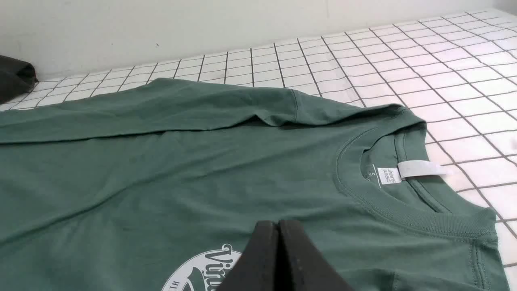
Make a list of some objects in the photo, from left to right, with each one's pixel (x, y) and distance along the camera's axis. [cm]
1. black fabric item: [17, 77]; 68.7 cm
2. green t-shirt: [163, 184]; 39.5 cm

